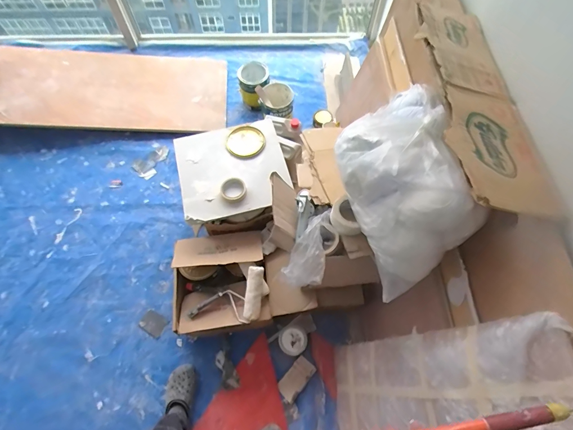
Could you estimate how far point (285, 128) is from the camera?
1532 millimetres

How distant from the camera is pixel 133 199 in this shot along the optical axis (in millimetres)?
1639

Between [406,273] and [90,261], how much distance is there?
1.354 m

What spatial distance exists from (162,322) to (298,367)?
58.7 centimetres

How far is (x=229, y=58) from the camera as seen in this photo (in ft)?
6.826

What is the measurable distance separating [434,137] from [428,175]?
10.4 centimetres

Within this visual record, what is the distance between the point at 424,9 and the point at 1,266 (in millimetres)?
1939

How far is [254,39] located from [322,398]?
2.062 meters

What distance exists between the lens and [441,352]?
810 millimetres

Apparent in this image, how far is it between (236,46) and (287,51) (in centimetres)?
36.3

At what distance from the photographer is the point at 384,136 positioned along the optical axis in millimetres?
820

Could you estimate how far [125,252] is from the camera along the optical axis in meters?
1.520

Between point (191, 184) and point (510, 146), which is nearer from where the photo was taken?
point (510, 146)

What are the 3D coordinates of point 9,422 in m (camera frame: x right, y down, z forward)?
(-1.031, 0.775, 1.230)

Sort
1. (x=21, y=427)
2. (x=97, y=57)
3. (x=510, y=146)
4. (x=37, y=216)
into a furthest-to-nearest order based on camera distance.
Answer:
1. (x=97, y=57)
2. (x=37, y=216)
3. (x=21, y=427)
4. (x=510, y=146)

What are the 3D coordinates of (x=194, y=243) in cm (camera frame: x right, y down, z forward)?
(-35.4, 11.1, 126.9)

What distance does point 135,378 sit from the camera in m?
1.298

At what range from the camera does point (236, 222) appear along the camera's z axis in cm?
126.7

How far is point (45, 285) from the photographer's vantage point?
145.8cm

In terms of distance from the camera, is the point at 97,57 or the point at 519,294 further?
the point at 97,57

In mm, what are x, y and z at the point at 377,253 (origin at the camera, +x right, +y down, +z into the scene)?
(239, 101, 863)

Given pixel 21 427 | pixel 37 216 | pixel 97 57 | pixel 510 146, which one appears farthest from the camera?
pixel 97 57

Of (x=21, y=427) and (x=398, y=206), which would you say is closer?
(x=398, y=206)
